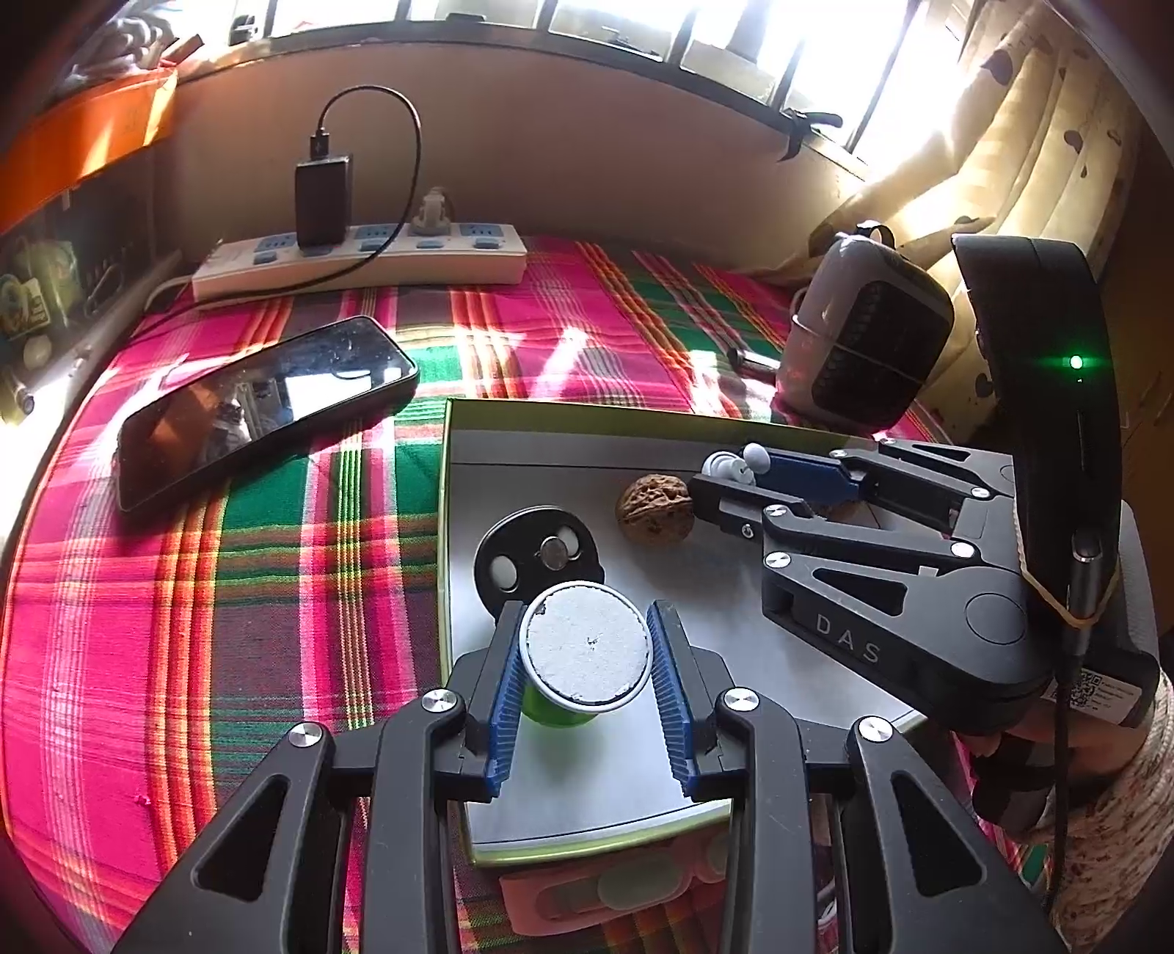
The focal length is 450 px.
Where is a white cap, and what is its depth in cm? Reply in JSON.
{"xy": [584, 644], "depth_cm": 10.3}
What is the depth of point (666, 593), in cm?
16.8
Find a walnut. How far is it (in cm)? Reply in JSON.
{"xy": [654, 508], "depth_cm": 16.4}
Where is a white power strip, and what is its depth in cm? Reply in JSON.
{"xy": [455, 266], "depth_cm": 27.6}
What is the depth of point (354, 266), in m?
0.246
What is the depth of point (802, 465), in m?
0.164
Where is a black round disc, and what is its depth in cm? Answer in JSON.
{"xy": [535, 562], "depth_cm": 13.9}
